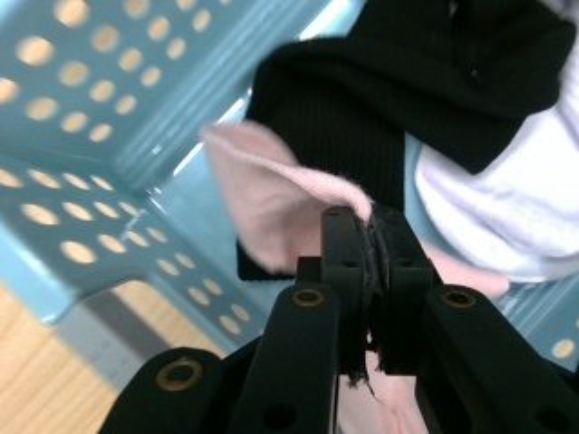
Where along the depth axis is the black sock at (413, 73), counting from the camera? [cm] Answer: 14.1
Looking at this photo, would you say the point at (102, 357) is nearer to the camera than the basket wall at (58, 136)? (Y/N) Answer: Y
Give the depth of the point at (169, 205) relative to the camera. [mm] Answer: 181
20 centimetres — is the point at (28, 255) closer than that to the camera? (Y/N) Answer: Y
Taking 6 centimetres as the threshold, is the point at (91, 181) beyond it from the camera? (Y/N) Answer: Y
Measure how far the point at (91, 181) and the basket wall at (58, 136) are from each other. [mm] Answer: 19
